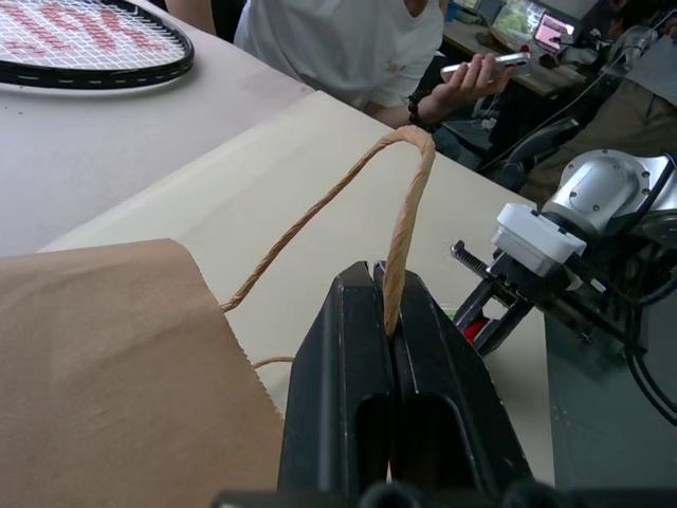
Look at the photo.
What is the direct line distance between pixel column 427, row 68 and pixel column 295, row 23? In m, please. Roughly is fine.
0.38 m.
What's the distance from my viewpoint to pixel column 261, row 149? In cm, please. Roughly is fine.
44 cm.
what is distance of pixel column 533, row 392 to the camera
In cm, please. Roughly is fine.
32 cm.
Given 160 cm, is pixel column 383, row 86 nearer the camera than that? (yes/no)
Yes.
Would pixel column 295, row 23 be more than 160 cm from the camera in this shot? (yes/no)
No.
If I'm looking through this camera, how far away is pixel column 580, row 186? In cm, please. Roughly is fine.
29 cm.
